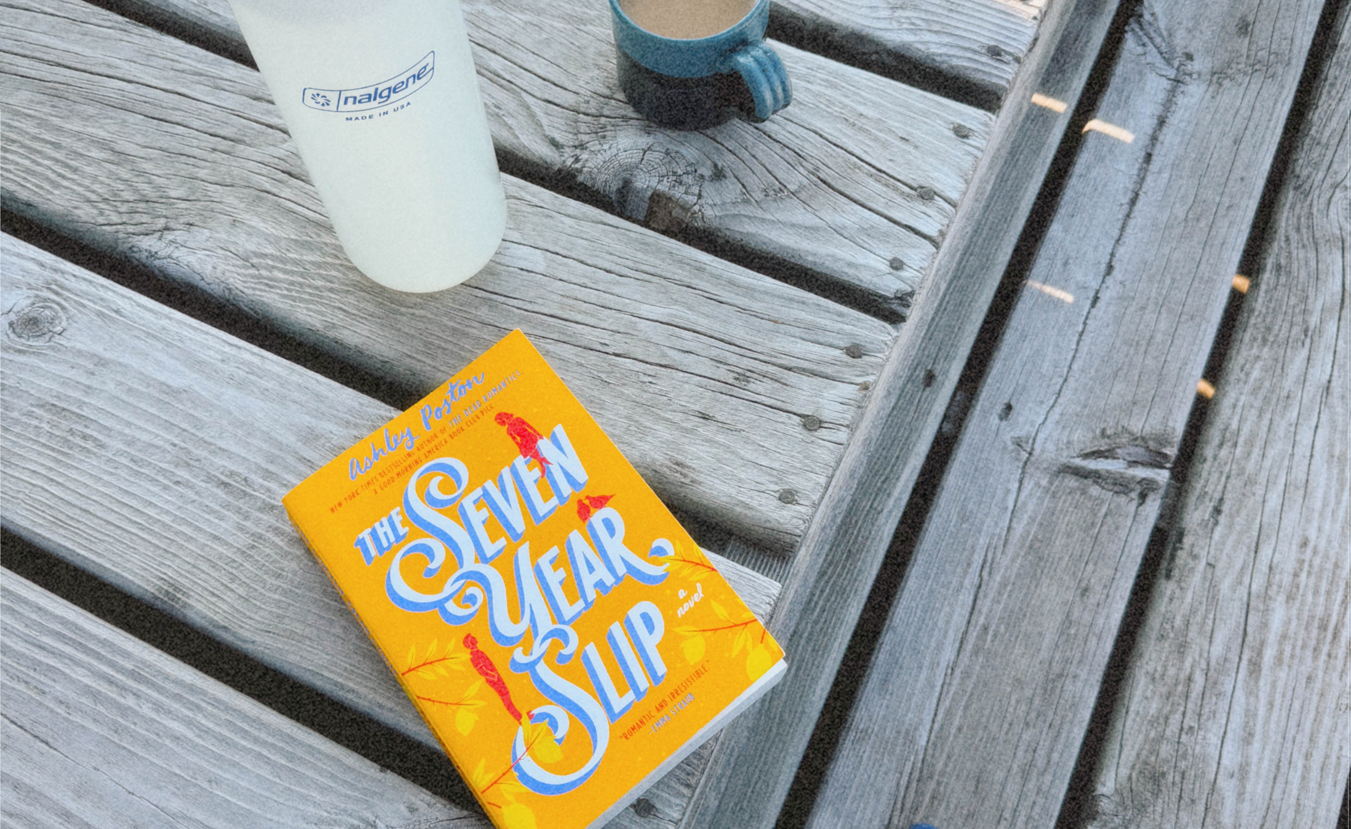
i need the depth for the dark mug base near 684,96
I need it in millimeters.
553
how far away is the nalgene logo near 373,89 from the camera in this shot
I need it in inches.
15.9
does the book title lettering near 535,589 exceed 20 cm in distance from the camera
Yes
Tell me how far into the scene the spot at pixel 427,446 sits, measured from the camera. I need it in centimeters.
49.2
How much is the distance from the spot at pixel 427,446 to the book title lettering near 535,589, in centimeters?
9.2
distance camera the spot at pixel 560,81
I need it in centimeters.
60.4
